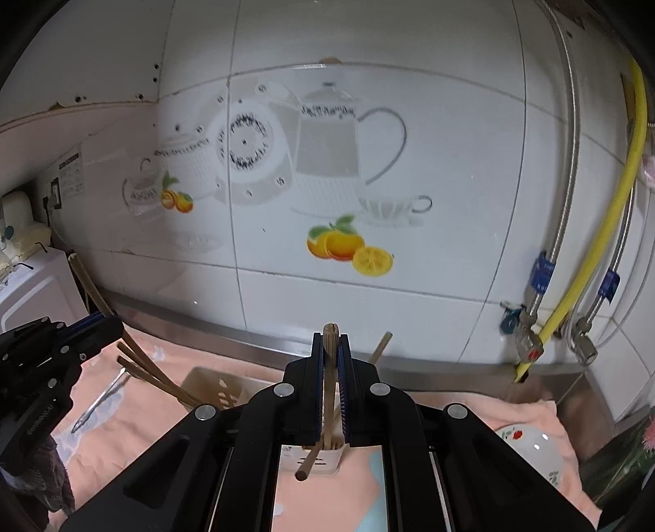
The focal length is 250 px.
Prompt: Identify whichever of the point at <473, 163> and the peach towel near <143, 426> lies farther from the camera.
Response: The peach towel near <143, 426>.

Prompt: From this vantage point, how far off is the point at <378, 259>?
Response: 27.9 centimeters.

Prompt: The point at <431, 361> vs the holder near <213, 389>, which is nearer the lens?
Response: The holder near <213, 389>.

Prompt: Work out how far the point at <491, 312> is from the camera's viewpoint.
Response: 27.9 centimeters.

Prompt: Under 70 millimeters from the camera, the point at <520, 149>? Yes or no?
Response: No.

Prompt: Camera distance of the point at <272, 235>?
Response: 29.1 centimeters.

